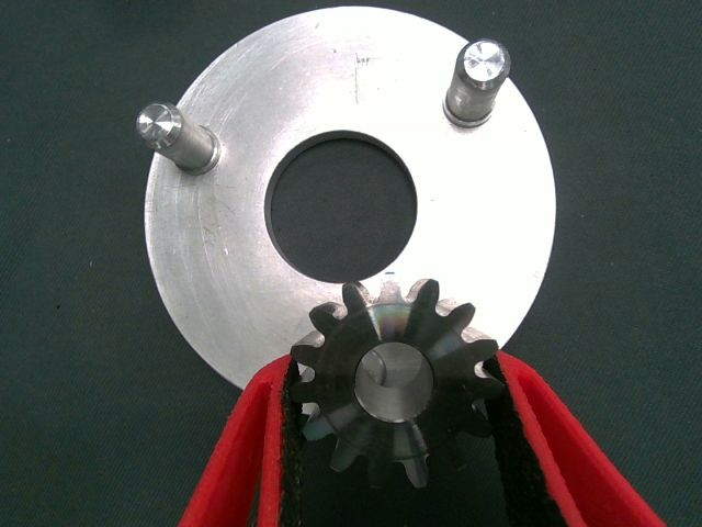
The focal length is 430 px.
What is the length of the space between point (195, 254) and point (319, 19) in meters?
0.090

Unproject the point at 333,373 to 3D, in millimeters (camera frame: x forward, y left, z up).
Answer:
(84, 4, -20)

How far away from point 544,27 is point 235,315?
14.3 cm

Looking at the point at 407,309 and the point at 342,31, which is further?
the point at 342,31

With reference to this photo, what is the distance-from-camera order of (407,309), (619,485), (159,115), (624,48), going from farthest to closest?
(624,48) > (159,115) > (407,309) > (619,485)

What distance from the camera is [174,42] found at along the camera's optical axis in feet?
0.515

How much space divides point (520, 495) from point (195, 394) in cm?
11.2

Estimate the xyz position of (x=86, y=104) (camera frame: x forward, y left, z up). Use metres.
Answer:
(0.158, 0.101, 0.063)

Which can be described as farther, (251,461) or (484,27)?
(484,27)

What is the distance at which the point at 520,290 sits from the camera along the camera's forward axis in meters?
0.130

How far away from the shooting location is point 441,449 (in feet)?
0.268

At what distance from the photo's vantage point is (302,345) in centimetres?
8.5

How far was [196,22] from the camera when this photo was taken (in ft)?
0.514

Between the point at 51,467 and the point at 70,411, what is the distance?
0.021 m

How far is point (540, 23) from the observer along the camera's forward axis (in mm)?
144

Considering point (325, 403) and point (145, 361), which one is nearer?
point (325, 403)

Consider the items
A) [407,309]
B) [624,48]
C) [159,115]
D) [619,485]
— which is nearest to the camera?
[619,485]

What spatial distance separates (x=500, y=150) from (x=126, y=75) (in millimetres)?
139

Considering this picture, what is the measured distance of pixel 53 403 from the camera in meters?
0.152

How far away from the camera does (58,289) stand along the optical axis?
15.4cm

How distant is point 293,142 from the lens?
142 millimetres

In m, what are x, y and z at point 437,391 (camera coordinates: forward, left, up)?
(0.082, -0.016, -0.023)

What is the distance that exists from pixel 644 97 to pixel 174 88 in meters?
0.164
